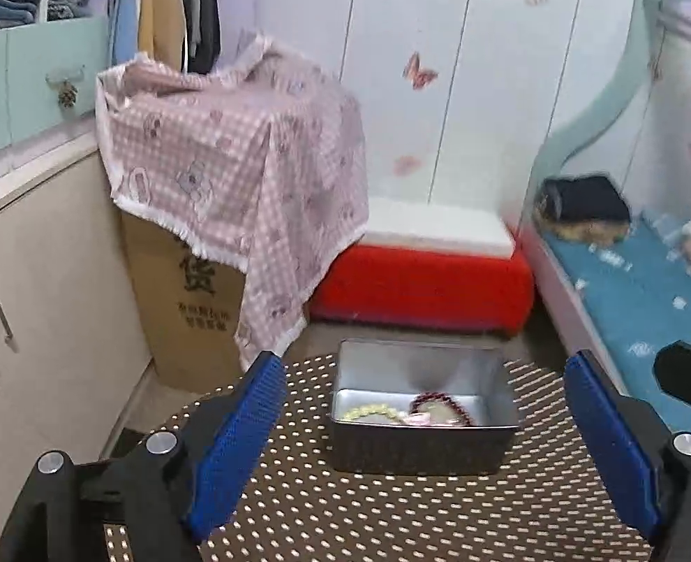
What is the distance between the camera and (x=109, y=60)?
36.31 inches

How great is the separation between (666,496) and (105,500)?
112mm

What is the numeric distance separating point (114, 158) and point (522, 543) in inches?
40.83

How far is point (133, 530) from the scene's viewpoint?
63 millimetres

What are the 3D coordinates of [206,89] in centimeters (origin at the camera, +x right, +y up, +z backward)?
(-41.7, 52.3, -110.0)

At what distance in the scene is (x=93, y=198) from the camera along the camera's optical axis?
0.894 meters

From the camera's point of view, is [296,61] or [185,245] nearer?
[185,245]

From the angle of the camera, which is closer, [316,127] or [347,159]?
[316,127]

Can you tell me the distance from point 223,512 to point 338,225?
132.0cm

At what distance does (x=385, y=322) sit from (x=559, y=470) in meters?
1.250

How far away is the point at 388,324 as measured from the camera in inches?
64.88

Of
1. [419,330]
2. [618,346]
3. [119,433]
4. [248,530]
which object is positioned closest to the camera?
[248,530]

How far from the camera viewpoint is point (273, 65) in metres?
1.319

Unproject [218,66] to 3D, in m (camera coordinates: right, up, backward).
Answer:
(-0.484, 0.739, -1.364)

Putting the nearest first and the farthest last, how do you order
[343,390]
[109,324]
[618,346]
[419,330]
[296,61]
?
1. [343,390]
2. [618,346]
3. [109,324]
4. [296,61]
5. [419,330]

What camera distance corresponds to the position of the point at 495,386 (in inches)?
14.38

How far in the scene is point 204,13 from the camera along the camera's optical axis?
1179 mm

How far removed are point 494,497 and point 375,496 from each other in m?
0.099

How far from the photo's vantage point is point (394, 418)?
1.266 ft

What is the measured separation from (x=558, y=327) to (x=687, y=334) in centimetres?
40.9

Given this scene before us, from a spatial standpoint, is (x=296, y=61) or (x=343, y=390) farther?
(x=296, y=61)

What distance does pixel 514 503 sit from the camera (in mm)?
308

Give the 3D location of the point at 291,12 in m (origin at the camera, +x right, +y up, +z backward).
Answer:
(-0.238, 0.953, -1.346)
